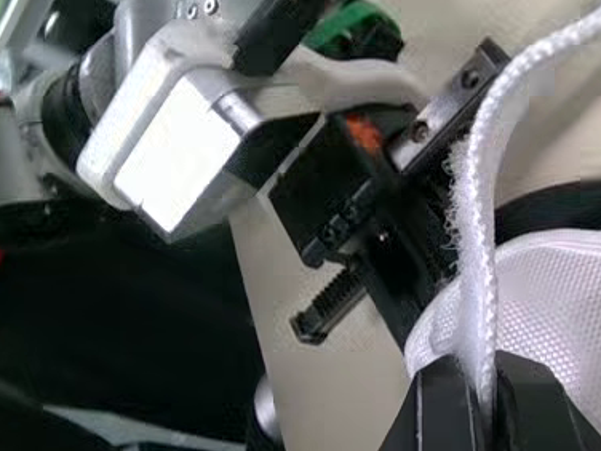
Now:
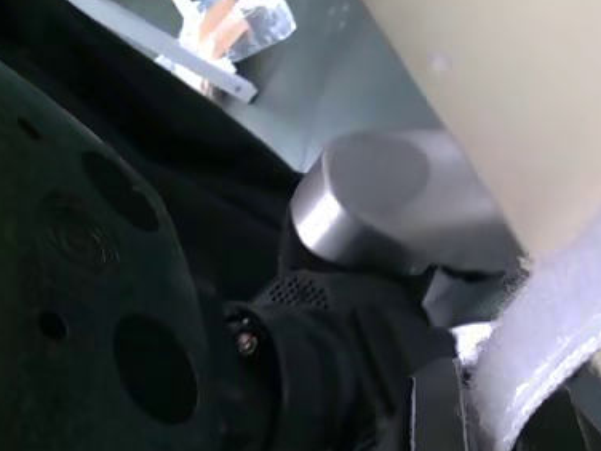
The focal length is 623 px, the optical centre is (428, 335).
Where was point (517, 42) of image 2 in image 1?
[342, 380]
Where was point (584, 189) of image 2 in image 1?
out of view
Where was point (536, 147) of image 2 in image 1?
out of view
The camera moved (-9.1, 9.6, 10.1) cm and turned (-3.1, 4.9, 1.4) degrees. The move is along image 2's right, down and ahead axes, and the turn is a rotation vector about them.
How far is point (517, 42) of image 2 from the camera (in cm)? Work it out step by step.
In image 1: (342, 380)
Lens distortion: small
Corrected for the turn = (342, 380) rotated by (3.1, -4.9, -1.4) degrees = (288, 349)
Disparity in y = 349 - 42 = 307 px
Pixels from centre = 349 - 335 = 14 px
Depth = (focal length * move down - pixels from centre * move ahead) / disparity = (623 * 9.6 - 14 * 10.1) / 307 = (5980.8 - 141.4) / 307 = 5839.4 / 307 = 19.0 cm
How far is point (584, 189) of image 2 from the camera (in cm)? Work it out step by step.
In image 1: out of view, so can't triangulate
Depth ≈ 16.2 cm
